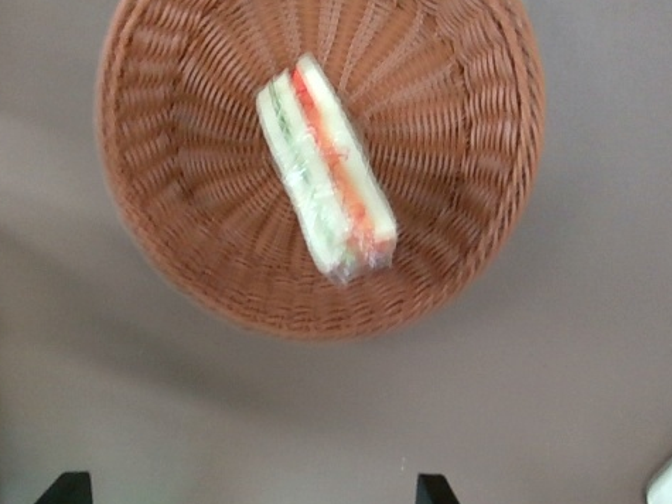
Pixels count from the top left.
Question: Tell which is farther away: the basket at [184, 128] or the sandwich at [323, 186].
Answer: Looks like the basket.

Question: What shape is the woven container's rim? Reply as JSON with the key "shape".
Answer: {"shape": "round"}

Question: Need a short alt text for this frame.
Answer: Plastic-wrapped sandwich in a brown wicker basket, seen from above.

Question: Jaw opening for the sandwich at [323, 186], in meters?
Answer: 0.052 m or so.

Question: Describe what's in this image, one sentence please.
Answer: A wrapped sandwich with red and green filling lies in a round brown wicker basket on a plain grey surface, with two dark gripper tips at the bottom edge.

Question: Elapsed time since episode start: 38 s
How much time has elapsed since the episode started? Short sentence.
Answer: 38 s have elapsed since the episode started.

